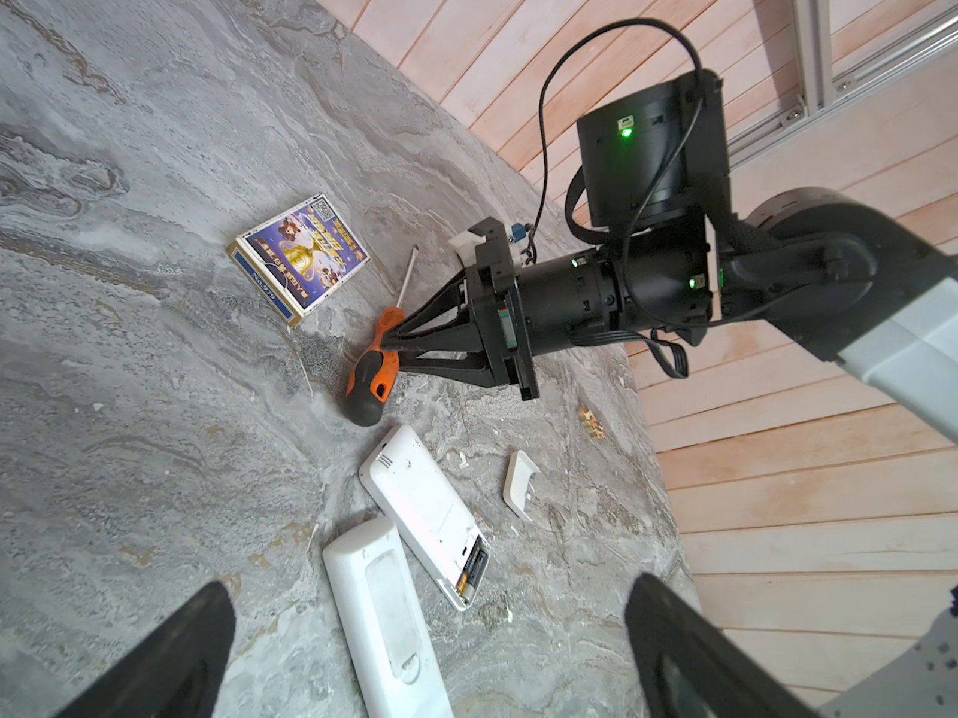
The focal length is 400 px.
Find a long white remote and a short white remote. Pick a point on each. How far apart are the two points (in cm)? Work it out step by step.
Long white remote: pixel (382, 621), depth ≈ 22.9 cm
Short white remote: pixel (420, 497), depth ≈ 28.3 cm
Offset across the image ≈ 5.4 cm
Depth offset = 28.3 - 22.9 = 5.4 cm
Total distance = √(offset across the image² + depth offset²) = √(5.4² + 5.4²) = 7.6 cm
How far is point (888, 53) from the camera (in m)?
0.584
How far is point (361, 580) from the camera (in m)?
0.228
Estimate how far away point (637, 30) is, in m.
0.531
